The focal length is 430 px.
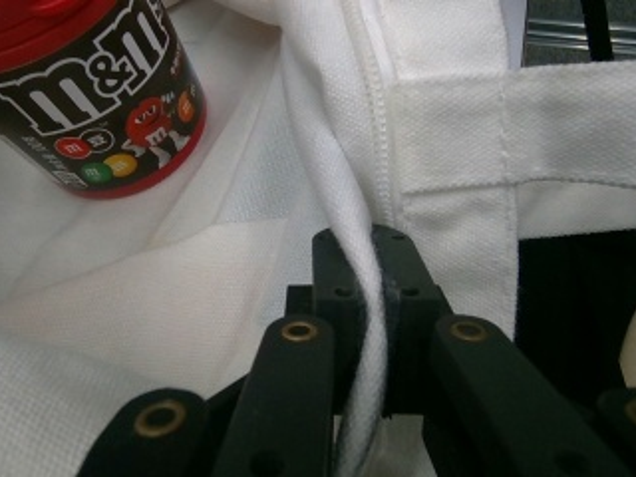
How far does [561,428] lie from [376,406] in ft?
0.108

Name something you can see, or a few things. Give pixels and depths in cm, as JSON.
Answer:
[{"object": "strap", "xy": [591, 134], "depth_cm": 10.0}, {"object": "can", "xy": [80, 90], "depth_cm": 11.0}, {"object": "bag", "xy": [374, 332], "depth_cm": 8.0}]

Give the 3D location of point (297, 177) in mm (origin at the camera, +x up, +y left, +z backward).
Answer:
(19, 7, -136)

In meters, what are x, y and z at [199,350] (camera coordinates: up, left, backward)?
(-0.027, 0.028, -0.102)

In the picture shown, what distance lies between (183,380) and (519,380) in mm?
73

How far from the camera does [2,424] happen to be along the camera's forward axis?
0.256ft

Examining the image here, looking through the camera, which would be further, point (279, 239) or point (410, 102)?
point (279, 239)

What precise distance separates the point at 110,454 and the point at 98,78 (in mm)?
97

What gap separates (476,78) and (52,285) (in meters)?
0.130

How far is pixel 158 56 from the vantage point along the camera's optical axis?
12.4 cm

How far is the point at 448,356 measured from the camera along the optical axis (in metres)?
0.065

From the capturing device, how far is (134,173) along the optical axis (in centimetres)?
14.0

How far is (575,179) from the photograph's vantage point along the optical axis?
0.348 ft

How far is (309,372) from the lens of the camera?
0.199ft

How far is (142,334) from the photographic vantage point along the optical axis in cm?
10.6

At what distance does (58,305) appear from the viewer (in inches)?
4.43
